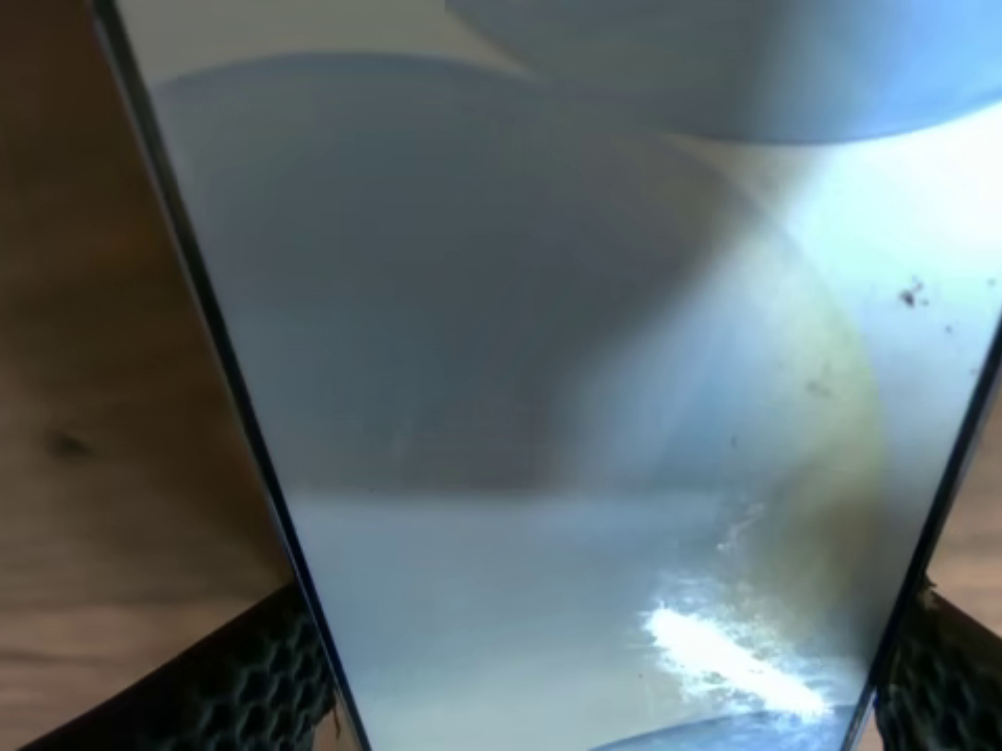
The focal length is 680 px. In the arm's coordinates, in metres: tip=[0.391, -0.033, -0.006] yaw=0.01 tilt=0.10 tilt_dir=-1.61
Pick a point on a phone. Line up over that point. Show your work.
Phone: at (612, 243)
Going straight down, the gripper lands at: (572, 617)
Error right in the picture ≈ 0.004 m
Error up in the picture ≈ 0.057 m
Picture right, in the arm's axes = (cos(yaw), sin(yaw)) = (cos(0.01), sin(0.01)) = (1.000, 0.010)
Picture up, in the arm's axes = (-sin(yaw), cos(yaw)) = (-0.010, 1.000)
Move = error right × picture right + error up × picture up = 0.004 × (1.000, 0.010) + 0.057 × (-0.010, 1.000) = (0.003, 0.057) m
Target = tip + move = (0.391, -0.033) + (0.003, 0.057) = (0.394, 0.024) m
Length of the move = √(0.003² + 0.057²) = 0.057 m
Lined up before moving (within 0.02 m)? 0.057 ≥ 0.02, so no
